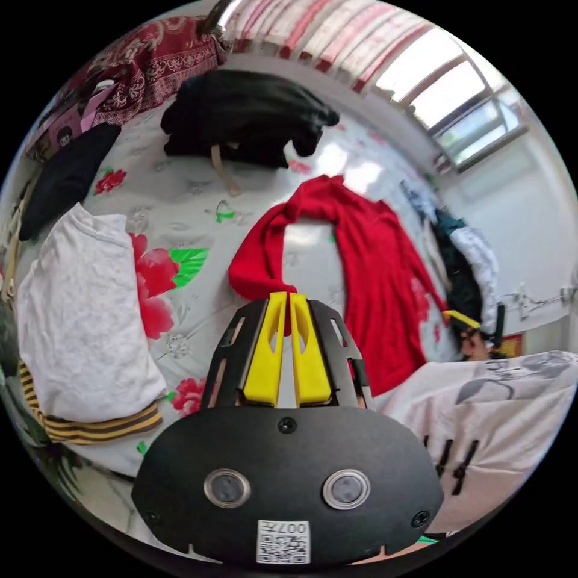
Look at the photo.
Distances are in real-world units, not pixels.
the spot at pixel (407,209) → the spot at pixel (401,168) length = 72.0 centimetres
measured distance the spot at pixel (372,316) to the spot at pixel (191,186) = 52.1 centimetres
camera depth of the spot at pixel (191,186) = 28.2 centimetres
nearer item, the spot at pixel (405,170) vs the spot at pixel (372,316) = the spot at pixel (372,316)
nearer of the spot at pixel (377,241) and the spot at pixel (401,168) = the spot at pixel (377,241)
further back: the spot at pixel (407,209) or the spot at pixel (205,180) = the spot at pixel (407,209)
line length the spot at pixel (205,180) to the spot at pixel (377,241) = 50.4 centimetres
